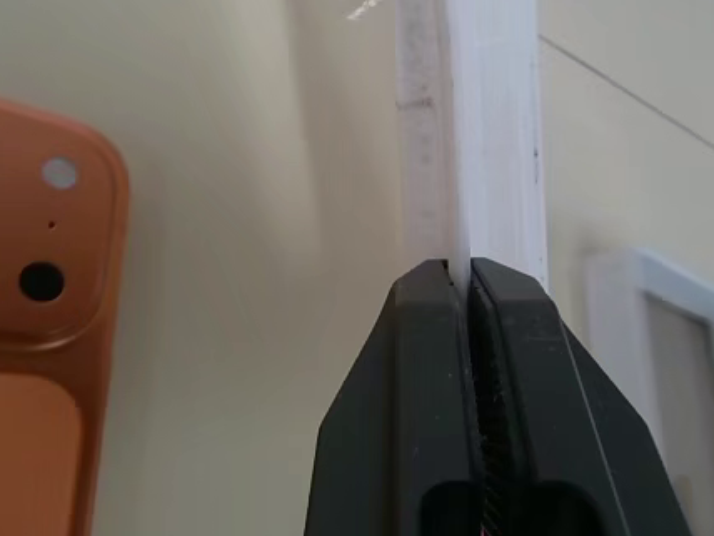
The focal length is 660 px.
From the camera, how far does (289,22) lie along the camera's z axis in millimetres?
188

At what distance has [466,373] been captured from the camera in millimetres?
69

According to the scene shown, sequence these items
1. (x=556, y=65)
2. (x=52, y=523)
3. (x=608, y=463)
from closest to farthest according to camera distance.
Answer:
1. (x=608, y=463)
2. (x=52, y=523)
3. (x=556, y=65)

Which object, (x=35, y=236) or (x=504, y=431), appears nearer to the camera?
(x=504, y=431)

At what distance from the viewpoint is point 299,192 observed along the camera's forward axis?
0.563 feet

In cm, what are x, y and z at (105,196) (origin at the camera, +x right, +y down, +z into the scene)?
(-4.7, -1.4, 12.5)

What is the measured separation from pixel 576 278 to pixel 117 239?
0.17 m

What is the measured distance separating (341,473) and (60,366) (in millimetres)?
73

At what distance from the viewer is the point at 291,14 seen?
189 mm

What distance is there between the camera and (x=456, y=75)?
9.3 cm

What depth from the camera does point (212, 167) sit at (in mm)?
158

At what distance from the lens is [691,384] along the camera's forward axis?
0.26 meters

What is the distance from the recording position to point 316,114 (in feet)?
0.60

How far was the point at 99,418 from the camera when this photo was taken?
0.392ft

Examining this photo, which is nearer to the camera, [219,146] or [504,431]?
[504,431]

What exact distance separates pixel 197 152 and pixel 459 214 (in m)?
0.09

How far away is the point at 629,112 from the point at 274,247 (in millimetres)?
218

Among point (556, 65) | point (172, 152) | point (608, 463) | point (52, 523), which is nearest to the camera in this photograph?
point (608, 463)

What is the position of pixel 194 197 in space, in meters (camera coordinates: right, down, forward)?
(-0.037, -0.016, 0.153)

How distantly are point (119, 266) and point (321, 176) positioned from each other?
6.7cm

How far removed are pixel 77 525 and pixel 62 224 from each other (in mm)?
51

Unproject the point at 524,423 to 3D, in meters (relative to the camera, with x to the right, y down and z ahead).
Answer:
(0.016, 0.015, 0.063)

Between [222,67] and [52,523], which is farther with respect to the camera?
[222,67]
